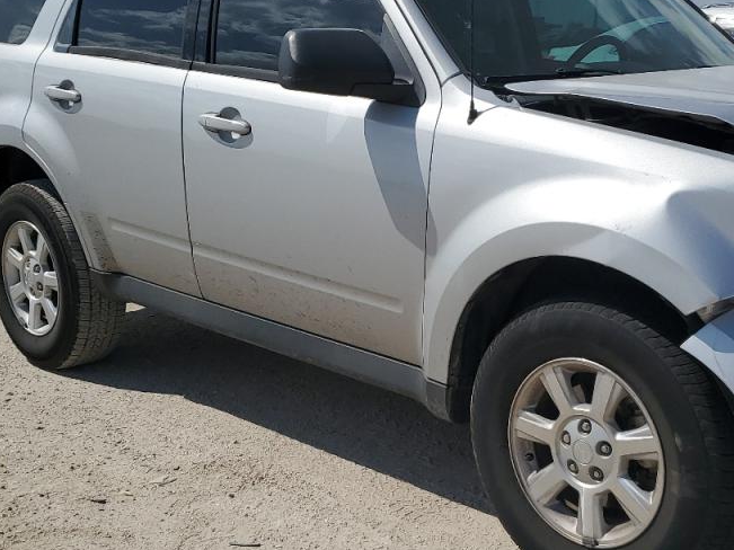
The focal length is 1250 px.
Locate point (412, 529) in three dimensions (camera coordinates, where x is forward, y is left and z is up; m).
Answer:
(3.89, -0.14, -0.80)

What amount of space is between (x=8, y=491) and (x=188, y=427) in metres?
0.80

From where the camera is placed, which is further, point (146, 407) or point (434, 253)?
point (146, 407)

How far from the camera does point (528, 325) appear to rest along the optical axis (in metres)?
3.34

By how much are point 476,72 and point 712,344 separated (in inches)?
48.9

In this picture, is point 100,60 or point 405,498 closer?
point 405,498

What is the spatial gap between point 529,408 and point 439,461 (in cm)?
109

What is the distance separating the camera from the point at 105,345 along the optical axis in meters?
5.51

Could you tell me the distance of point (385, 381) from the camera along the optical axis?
3951 mm

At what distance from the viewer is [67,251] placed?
5.15 m

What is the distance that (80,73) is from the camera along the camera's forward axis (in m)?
4.96

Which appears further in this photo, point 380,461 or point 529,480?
point 380,461

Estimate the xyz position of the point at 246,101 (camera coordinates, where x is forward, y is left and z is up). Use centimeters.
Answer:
(423, 40, 58)

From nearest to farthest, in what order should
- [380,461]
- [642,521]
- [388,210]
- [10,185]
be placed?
[642,521] → [388,210] → [380,461] → [10,185]

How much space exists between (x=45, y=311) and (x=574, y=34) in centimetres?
268

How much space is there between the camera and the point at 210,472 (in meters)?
4.43

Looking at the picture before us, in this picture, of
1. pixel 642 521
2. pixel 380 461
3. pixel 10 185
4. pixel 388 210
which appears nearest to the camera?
pixel 642 521

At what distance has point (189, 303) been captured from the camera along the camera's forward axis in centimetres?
472

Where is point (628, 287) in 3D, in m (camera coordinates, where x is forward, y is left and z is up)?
(3.26, -0.69, -0.03)

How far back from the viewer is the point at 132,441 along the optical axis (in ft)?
15.6

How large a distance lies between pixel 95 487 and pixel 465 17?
200cm

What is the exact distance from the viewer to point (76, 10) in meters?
5.15

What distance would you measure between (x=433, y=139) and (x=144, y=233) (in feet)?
5.08
